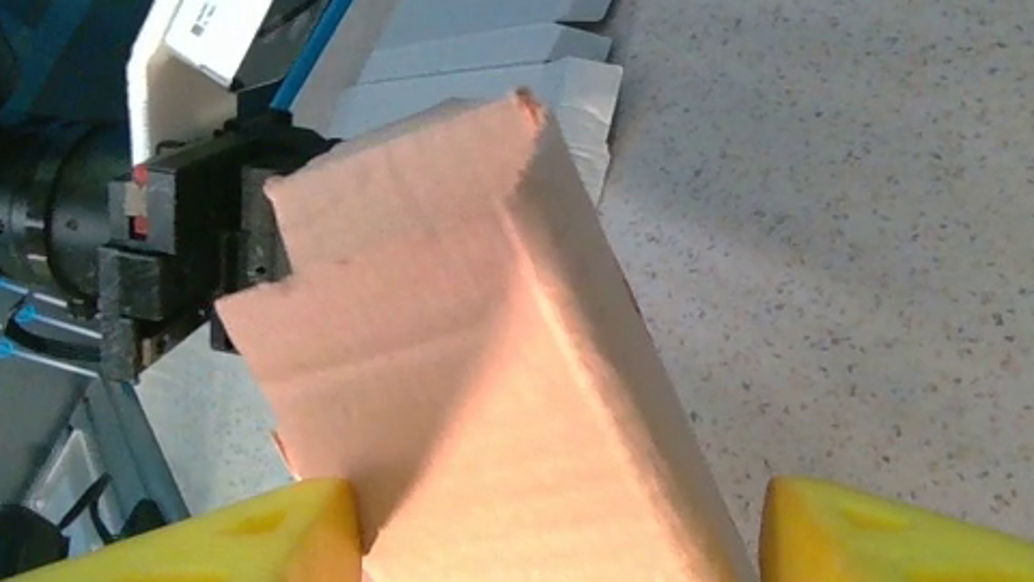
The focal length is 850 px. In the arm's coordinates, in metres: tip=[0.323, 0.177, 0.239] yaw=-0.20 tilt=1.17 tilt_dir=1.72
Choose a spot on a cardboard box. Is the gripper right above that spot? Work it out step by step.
Cardboard box: pixel (453, 358)
Spot straight below the gripper: (558, 520)
Error right in the picture ≈ 0.003 m
Error up in the picture ≈ 0.013 m
Picture right, in the arm's axes = (cos(yaw), sin(yaw)) = (cos(-0.20), sin(-0.20)) = (0.980, -0.199)
Picture up, in the arm's axes = (-sin(yaw), cos(yaw)) = (0.199, 0.980)
Move = error right × picture right + error up × picture up = 0.003 × (0.980, -0.199) + 0.013 × (0.199, 0.980) = (0.006, 0.012) m
Target = tip + move = (0.323, 0.177) + (0.006, 0.012) = (0.329, 0.189) m
Length of the move = √(0.006² + 0.012²) = 0.013 m
Lined up (within 0.02 m)? 0.013 < 0.02, so yes
